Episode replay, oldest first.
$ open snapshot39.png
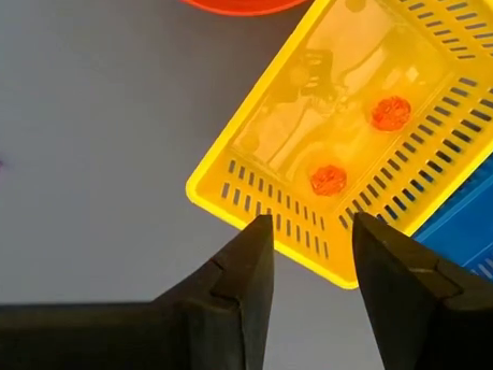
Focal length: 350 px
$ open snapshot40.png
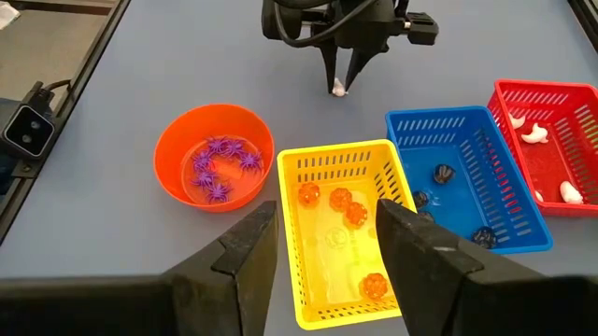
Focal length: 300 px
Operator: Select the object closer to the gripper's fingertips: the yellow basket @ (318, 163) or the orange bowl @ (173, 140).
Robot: the yellow basket
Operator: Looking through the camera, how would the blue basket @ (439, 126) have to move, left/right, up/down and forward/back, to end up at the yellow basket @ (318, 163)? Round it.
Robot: left: 14 cm; down: 4 cm; back: 3 cm
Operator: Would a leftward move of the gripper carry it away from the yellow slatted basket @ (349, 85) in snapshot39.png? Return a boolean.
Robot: true
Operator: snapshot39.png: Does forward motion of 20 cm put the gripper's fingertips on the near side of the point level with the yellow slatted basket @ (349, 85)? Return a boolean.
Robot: false
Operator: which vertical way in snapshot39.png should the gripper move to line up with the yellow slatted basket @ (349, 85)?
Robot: up
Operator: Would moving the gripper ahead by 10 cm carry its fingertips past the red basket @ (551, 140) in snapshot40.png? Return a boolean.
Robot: false
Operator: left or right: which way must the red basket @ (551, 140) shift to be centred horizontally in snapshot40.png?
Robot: left
